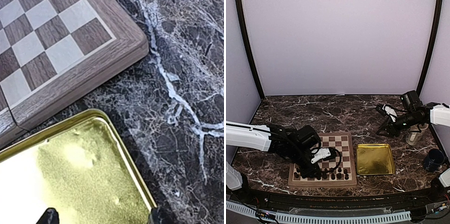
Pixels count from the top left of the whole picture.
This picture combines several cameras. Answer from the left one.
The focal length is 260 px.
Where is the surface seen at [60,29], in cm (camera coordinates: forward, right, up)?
(24.3, -5.1, 8.1)

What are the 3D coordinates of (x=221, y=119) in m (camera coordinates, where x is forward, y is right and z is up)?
(0.226, 0.101, -0.008)

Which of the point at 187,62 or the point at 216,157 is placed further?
the point at 187,62

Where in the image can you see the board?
[31,28]

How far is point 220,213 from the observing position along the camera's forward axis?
20.3 cm

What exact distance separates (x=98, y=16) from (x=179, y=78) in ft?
0.326

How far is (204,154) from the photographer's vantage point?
221 mm

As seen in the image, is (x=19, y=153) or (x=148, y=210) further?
(x=19, y=153)

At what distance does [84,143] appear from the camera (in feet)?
0.781

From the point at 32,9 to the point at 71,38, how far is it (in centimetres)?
6.8

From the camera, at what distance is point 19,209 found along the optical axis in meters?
0.227

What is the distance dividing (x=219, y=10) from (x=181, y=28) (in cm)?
5.2

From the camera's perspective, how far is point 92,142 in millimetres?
237

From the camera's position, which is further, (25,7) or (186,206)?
(25,7)

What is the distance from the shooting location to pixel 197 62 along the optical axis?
0.804 feet

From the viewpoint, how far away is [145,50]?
23.4 cm

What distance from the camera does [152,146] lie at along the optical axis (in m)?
0.230

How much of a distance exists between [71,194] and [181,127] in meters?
0.117
